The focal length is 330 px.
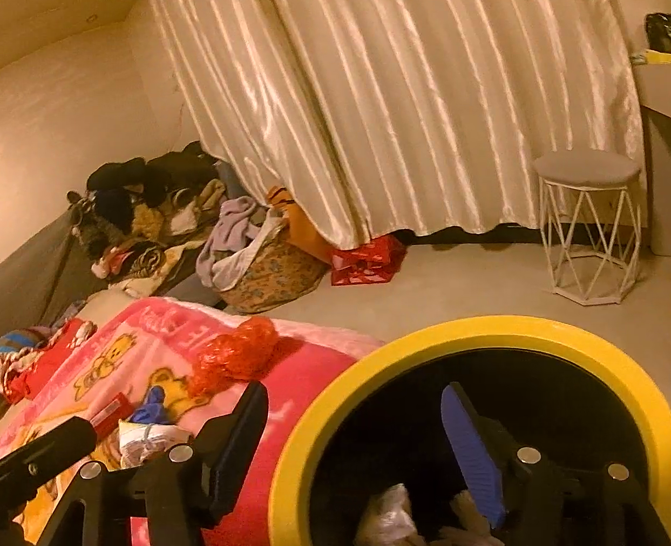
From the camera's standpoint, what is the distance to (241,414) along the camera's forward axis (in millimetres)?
94

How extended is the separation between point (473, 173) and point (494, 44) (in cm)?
53.0

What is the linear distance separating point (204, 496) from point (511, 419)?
27.9cm

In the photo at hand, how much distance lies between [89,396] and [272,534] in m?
0.559

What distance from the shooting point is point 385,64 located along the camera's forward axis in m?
1.115

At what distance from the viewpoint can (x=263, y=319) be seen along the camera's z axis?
0.371 meters

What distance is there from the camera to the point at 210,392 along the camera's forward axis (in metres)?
0.369

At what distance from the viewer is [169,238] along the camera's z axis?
171.7 cm

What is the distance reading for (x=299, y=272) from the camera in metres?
1.618

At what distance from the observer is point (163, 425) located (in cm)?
28.6

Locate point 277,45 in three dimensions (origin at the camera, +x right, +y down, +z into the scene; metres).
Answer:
(-0.274, -1.026, 1.213)

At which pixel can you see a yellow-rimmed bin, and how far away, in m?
(471, 329), 0.262 m

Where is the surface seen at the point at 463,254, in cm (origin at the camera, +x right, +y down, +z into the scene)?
(56.9, -8.9, 140.5)

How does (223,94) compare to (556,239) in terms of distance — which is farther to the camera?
(223,94)

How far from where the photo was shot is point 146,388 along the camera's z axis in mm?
418

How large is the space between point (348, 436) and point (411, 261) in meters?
1.361

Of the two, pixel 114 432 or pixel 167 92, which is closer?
pixel 114 432

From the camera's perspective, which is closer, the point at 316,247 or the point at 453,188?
the point at 453,188

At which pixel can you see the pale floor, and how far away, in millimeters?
[466,279], 1250 millimeters
